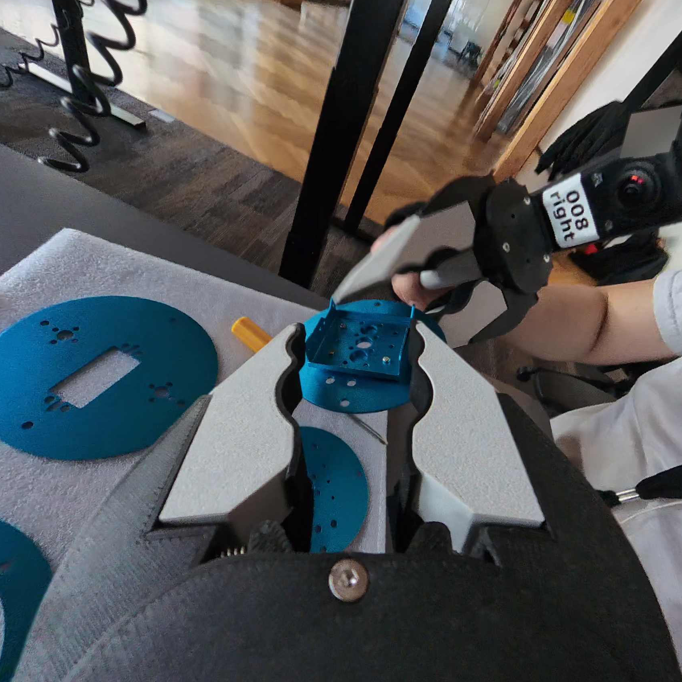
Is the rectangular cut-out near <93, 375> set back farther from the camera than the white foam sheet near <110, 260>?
No
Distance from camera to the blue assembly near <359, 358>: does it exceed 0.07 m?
Yes
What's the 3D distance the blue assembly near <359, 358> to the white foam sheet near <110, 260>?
About 0.23 m
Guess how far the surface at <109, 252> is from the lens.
About 0.27 m
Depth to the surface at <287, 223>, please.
About 1.66 m
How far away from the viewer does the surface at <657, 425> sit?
About 0.26 m
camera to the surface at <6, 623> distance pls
About 0.13 m
